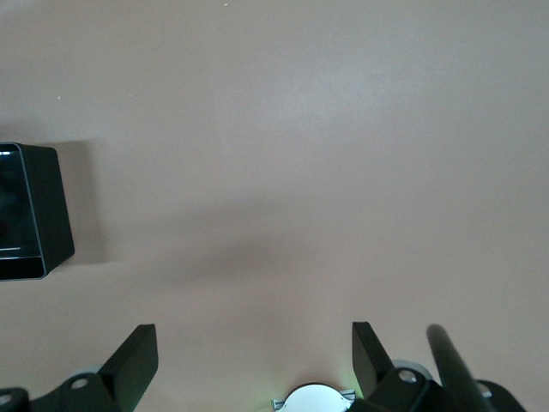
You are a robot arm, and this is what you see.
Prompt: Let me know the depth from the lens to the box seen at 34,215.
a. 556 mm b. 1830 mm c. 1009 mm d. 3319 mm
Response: a.

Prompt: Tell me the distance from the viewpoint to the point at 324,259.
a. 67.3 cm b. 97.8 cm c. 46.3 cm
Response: a.

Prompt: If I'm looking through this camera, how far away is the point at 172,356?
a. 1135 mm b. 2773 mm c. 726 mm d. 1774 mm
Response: c.

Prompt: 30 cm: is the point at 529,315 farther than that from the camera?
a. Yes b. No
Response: a.

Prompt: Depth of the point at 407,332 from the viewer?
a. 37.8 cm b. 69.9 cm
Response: b.

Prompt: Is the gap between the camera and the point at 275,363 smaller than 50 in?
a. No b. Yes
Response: b.

